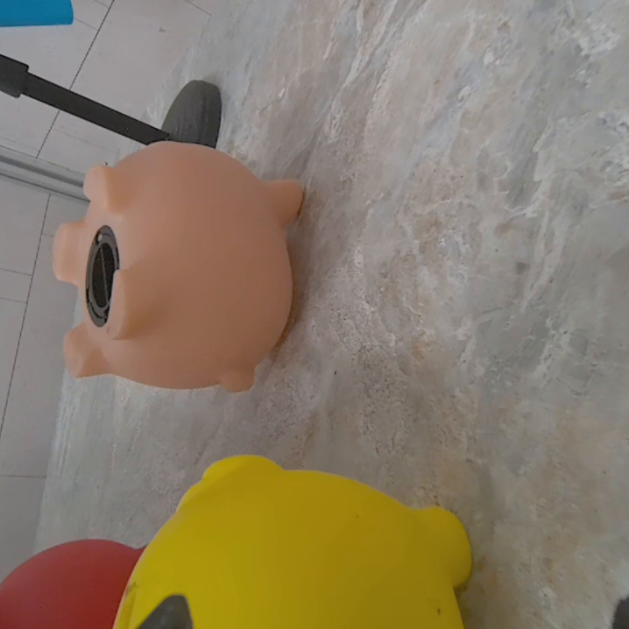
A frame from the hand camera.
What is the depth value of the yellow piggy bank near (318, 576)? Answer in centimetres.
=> 15.7 cm.
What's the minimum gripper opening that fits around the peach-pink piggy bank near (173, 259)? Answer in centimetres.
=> 12.0 cm.
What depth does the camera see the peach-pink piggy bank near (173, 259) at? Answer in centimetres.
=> 25.8 cm.
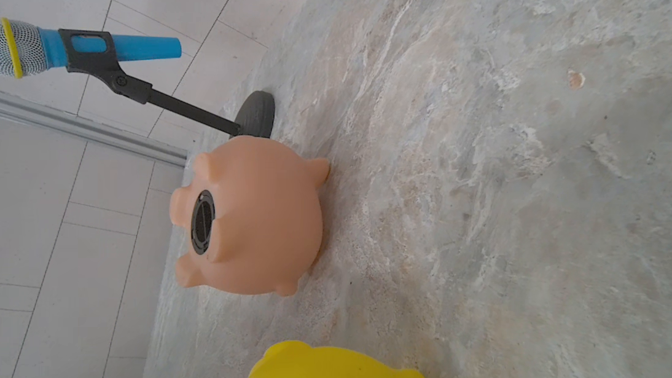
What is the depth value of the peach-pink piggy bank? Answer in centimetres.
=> 28.8 cm.
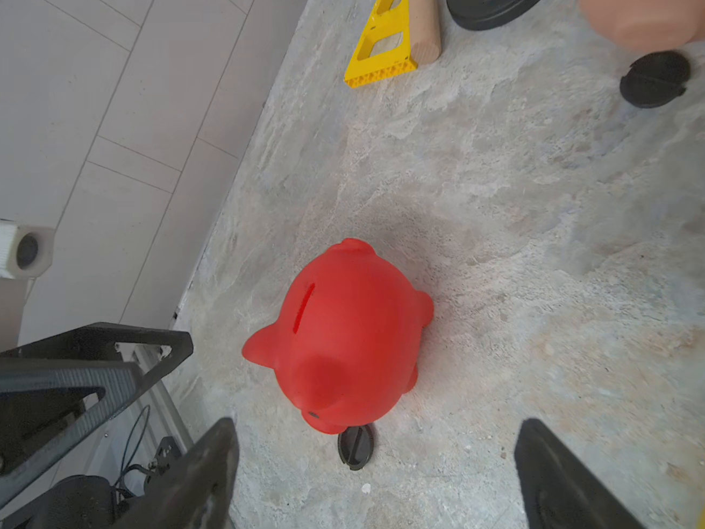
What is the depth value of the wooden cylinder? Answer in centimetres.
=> 35.6 cm.
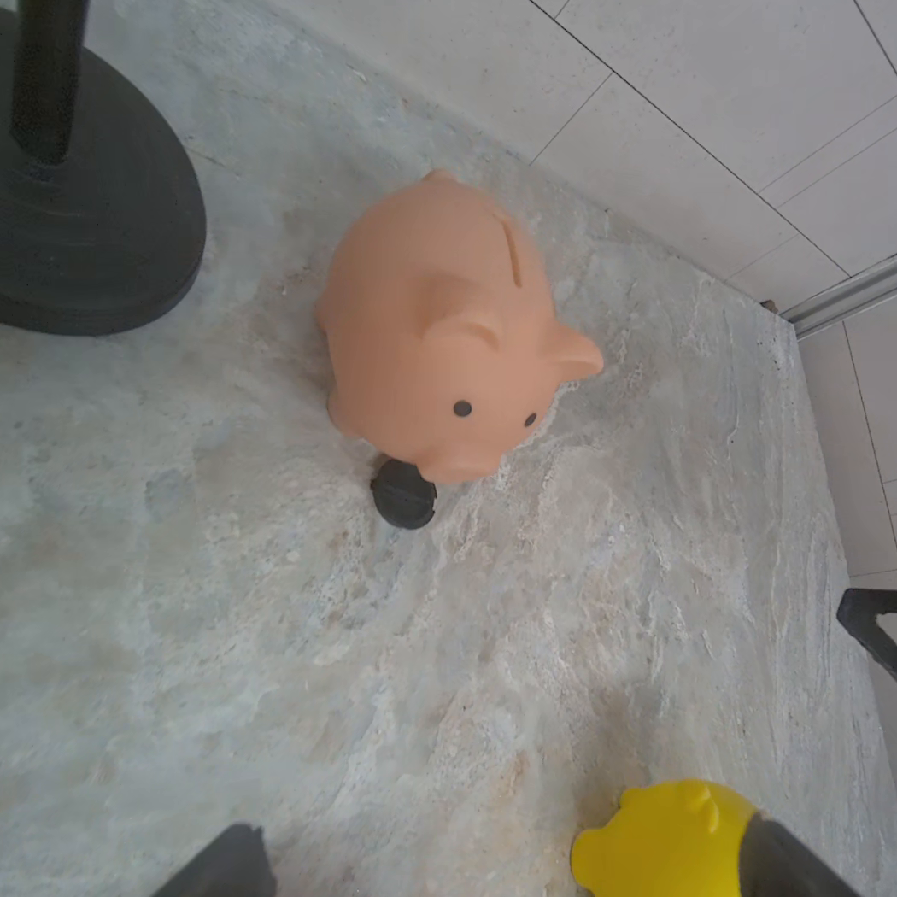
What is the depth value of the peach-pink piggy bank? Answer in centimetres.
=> 20.9 cm.
